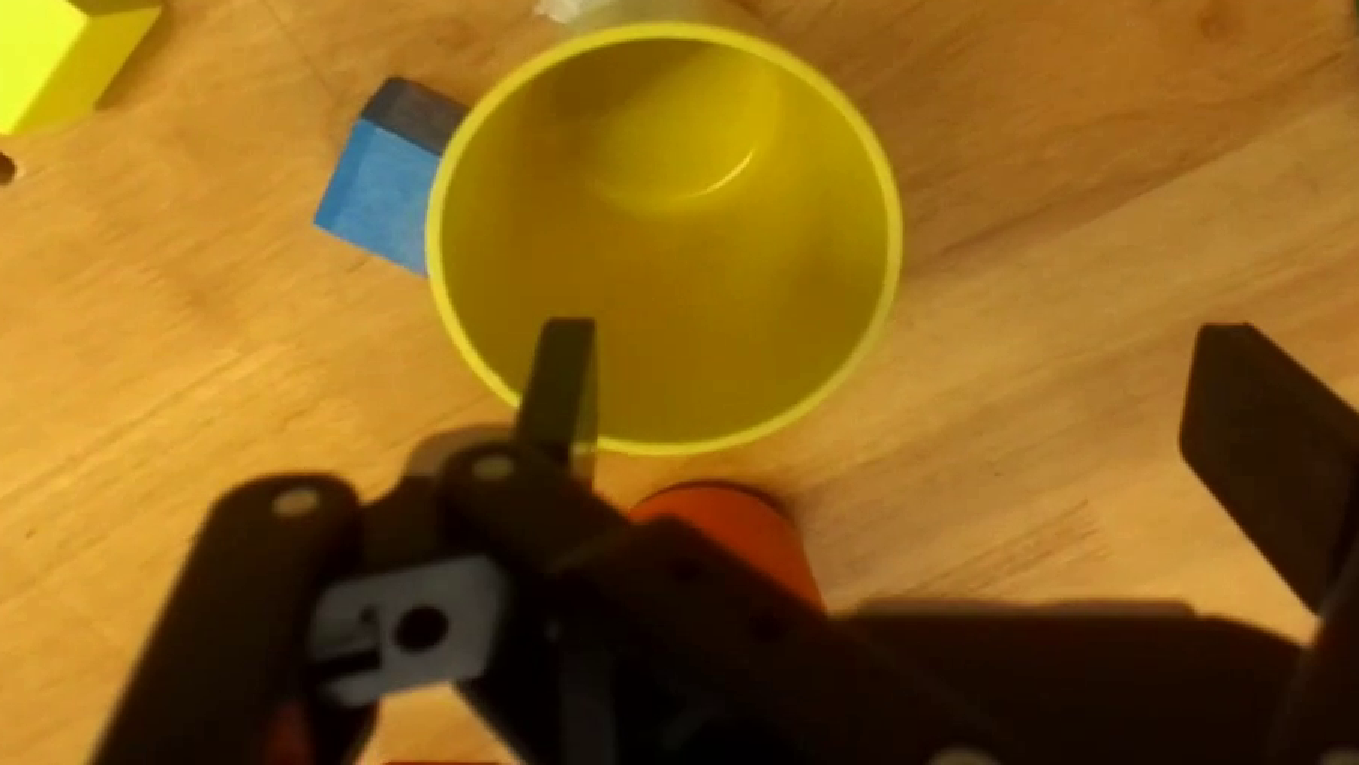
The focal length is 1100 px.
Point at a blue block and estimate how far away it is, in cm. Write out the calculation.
Location: (372, 211)
Opposite edges: (367, 251), (435, 94)
Apparent span = sqrt((435 - 367)^2 + (251 - 94)^2) = 171 px
True span: about 3.9 cm
Depth = focal length * true span / apparent span = 1100 * 3.9 / 171 = 25.1 cm
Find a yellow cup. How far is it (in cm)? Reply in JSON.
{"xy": [666, 191], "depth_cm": 26.3}
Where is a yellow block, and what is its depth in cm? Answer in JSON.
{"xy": [32, 15], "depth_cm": 21.9}
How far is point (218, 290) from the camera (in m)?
0.277
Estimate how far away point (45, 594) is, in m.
0.316
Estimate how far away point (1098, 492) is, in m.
0.305
